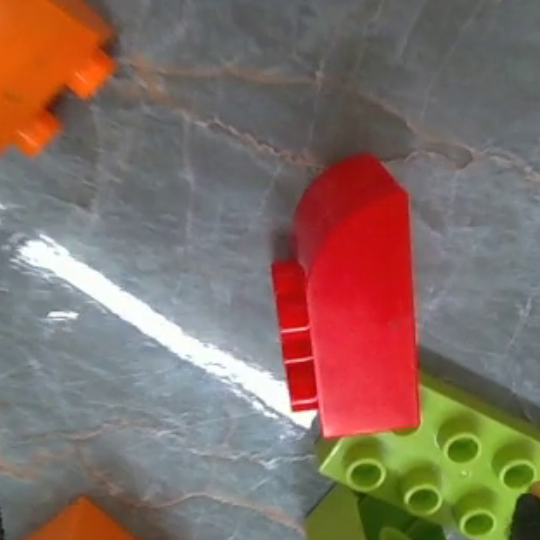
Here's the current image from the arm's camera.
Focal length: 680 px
<question>Suppose a pointer is wrongly resting on the red brick located at (359, 302) instead of the green brick located at (457, 461). To fix it, should it slide left or right in the picture?
(a) right (b) left</question>
<answer>a</answer>
<question>If the red brick located at (359, 302) is to end up where the green brick located at (457, 461) is now, must it go right or left in the camera view?
(a) left (b) right</question>
<answer>b</answer>
<question>After rotating the image 180 degrees, would the green brick located at (457, 461) be shown lower than the red brick located at (359, 302)?
(a) yes (b) no</question>
<answer>b</answer>
